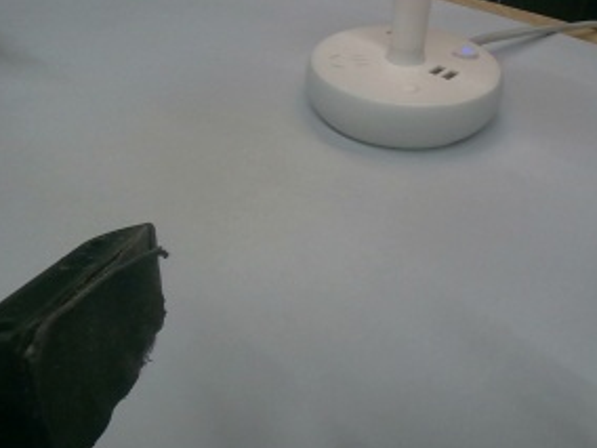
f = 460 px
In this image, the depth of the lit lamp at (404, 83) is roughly 0.249 meters.
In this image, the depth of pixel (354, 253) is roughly 0.199 meters.
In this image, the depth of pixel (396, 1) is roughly 0.244 meters.
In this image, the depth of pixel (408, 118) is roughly 0.234 meters.
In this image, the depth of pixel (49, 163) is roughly 0.251 meters.
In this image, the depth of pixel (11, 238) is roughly 0.210 meters.
